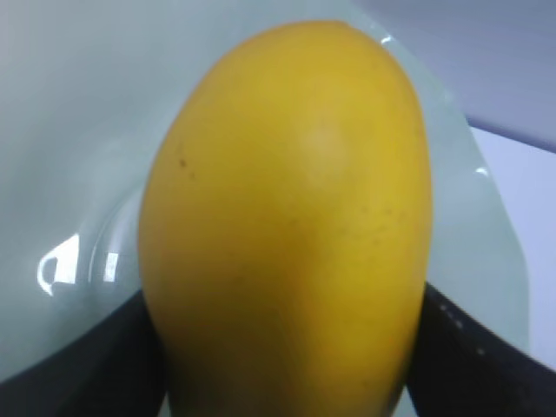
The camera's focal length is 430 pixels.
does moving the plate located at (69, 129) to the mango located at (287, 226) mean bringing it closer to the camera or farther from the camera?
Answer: closer
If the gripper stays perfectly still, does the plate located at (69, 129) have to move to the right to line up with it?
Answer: yes
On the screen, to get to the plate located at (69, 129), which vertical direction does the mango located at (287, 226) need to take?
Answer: up
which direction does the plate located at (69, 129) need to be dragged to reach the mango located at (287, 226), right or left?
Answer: right
